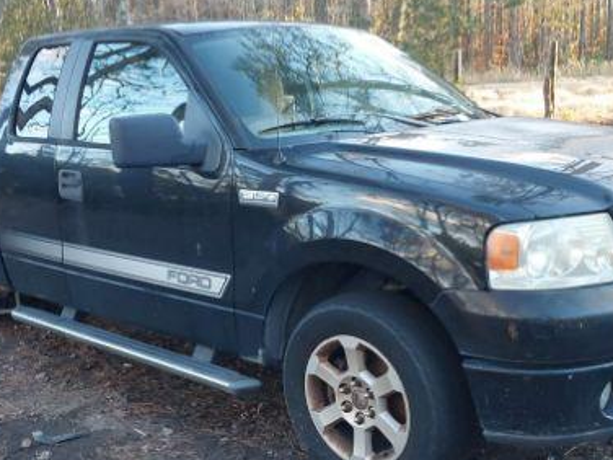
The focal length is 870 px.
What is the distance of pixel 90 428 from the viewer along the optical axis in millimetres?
4345

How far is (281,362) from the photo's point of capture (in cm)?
382

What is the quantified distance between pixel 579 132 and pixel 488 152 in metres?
0.73

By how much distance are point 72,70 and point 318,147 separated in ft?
5.73

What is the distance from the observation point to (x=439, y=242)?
3.11 metres

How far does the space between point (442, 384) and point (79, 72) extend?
8.87 ft

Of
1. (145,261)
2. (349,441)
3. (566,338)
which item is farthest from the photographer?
(145,261)

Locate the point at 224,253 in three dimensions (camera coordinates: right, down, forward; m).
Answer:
(-0.36, 0.10, 3.84)

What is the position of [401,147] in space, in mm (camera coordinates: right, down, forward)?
(387, -333, 3577)

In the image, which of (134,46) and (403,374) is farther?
(134,46)

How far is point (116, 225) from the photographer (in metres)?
4.33

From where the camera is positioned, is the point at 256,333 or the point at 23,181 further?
the point at 23,181

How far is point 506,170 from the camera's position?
3.23 metres

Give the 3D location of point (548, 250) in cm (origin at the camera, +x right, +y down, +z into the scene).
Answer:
(82, 7, 299)

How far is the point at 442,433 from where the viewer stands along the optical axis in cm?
316

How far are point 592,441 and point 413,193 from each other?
108 cm

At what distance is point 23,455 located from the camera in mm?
4050

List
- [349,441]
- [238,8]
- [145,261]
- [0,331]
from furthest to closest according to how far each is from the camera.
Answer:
[238,8] > [0,331] > [145,261] > [349,441]

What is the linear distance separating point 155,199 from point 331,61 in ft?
3.74

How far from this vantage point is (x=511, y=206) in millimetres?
3012

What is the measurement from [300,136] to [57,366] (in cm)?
244

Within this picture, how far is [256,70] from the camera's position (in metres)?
4.14
